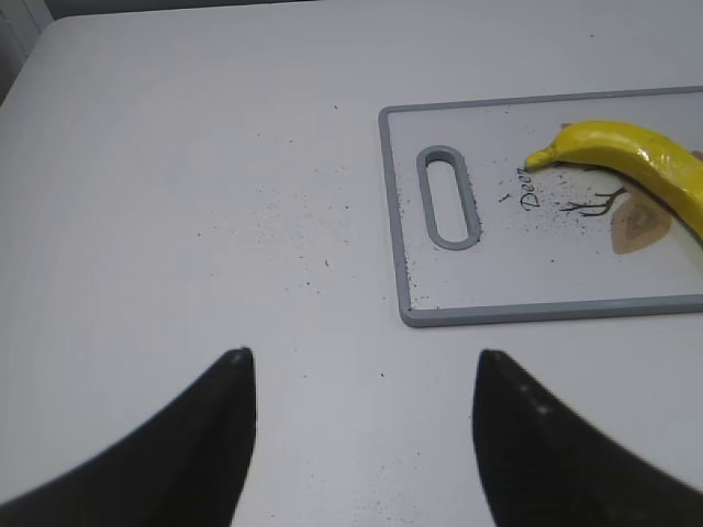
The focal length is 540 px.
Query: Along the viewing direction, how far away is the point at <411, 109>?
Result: 50.0 centimeters.
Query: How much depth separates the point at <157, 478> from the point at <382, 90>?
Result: 44.4 centimeters.
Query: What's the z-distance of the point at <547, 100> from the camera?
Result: 49.9 centimeters.
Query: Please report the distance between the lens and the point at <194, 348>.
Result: 37.0 centimeters.
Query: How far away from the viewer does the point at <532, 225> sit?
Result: 41.3 centimeters.
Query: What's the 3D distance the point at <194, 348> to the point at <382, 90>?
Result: 30.4 centimeters.
